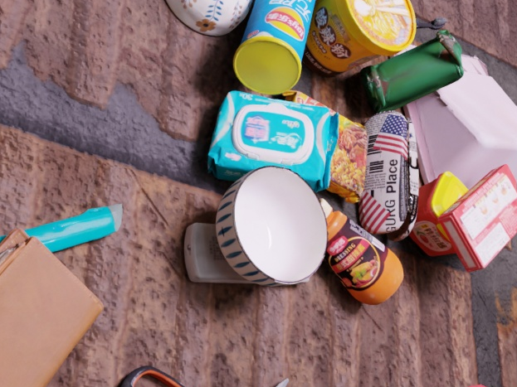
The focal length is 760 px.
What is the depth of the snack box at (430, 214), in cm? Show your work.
Edges: (447, 171), (429, 255)
Physical span ≈ 10.9 cm
Span in the image = √((447 - 429)² + (255 - 171)²) = 86 px
Distance from the camera = focal length × physical span / span in the image = 760 × 10.9 / 86 = 96.3 cm
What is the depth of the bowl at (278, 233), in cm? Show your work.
Edges: (271, 166), (271, 285)
Physical span ≈ 11.8 cm
Span in the image = 285 - 166 = 119 px
Distance from the camera = focal length × physical span / span in the image = 760 × 11.8 / 119 = 75.4 cm
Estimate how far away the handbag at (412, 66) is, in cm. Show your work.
Edges: (367, 96), (461, 48)
Physical span ≈ 13.4 cm
Span in the image = √((461 - 367)² + (96 - 48)²) = 106 px
Distance from the camera = focal length × physical span / span in the image = 760 × 13.4 / 106 = 96.1 cm
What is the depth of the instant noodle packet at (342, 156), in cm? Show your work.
Edges: (300, 91), (353, 202)
Physical span ≈ 14.5 cm
Span in the image = √((353 - 300)² + (202 - 91)²) = 123 px
Distance from the camera = focal length × physical span / span in the image = 760 × 14.5 / 123 = 89.6 cm
